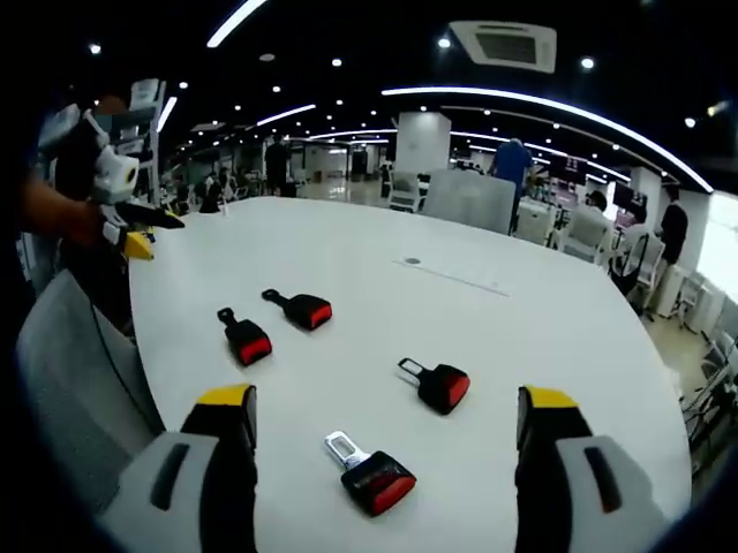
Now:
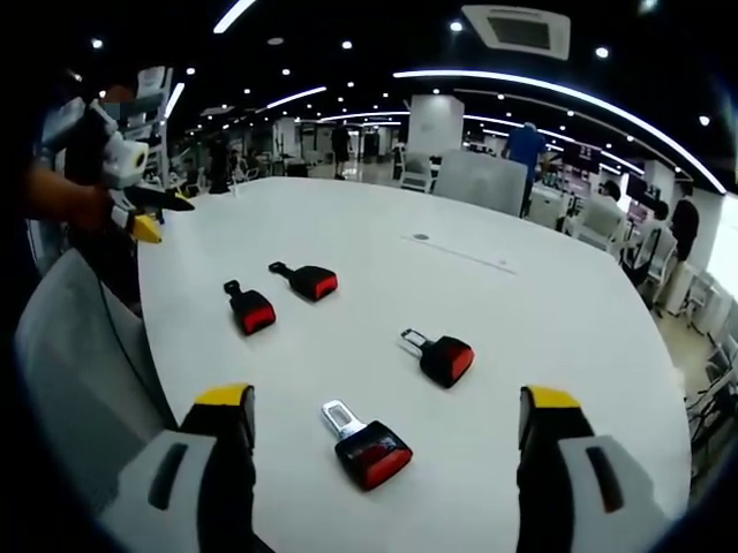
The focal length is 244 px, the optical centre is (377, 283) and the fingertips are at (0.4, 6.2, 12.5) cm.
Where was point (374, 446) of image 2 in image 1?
[379, 475]
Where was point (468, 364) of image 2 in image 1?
[465, 391]
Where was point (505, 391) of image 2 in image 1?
[500, 413]
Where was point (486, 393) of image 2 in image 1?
[482, 417]
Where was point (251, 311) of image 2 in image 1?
[247, 342]
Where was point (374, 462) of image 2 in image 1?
[380, 490]
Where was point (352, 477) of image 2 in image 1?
[359, 505]
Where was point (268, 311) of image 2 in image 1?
[264, 342]
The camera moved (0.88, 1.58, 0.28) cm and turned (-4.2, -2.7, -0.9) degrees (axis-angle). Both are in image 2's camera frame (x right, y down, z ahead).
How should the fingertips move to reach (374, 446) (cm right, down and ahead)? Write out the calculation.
Same point in image 1: (379, 475)
Lens distortion: significant, but it mostly cancels in the depth
Without the rotation = (379, 475) rotated by (4.2, 2.7, 0.9) degrees = (387, 448)
Disparity in x = 387 − 374 = 13 px
Pixels from centre = 387 − 377 = 10 px
Depth = (focal length × move right − pixels from centre × move ahead) / disparity = (244 × 0.88 − 10 × 0.28) / 13 = (214.72 − 2.8) / 13 = 211.92 / 13 = 16.3 cm
Right of the camera ≈ -0.3 cm
Down from the camera ≈ 13.0 cm
Offset = (right, down, depth) − fingertips = (-0.3, 13.0, 16.3) − (0.4, 6.2, 12.5) = (-0.7, 6.8, 3.8) cm
Would the fingertips close on that exact spot? no
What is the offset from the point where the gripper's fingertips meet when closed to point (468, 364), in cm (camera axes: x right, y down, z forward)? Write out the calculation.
Same point in image 1: (465, 391)
Lens distortion: too large to triangulate
Depth by eye ≈ 24.4 cm
Right of the camera ≈ 9.9 cm
Down from the camera ≈ 8.9 cm
Offset = (right, down, depth) − fingertips = (9.9, 8.9, 24.4) − (0.4, 6.2, 12.5) = (9.5, 2.7, 11.9) cm
Would the fingertips close on that exact spot? no
